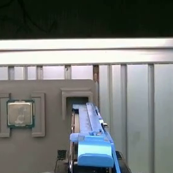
[request] distance the blue plastic carrier @ 96,170 and point 46,25
[reply] Roughly 108.4 centimetres.
[request] Determine whether point 46,25 is located at a distance greater than 70 centimetres from the camera. (Y/N)
[reply] Y.
[request] Estimate how far from the lens the blue plastic carrier @ 96,170 is.
[reply] Roughly 13.1 centimetres.
[request] Judge whether point 32,57 lies more than 60 centimetres away from the camera. (Y/N)
[reply] N.
[request] Please tell me whether point 72,99 or point 59,21 is farther from the camera.
[reply] Point 59,21.
[request] Kindly provide the distance between point 32,57 and point 110,163.
[reply] Roughly 24.0 centimetres.
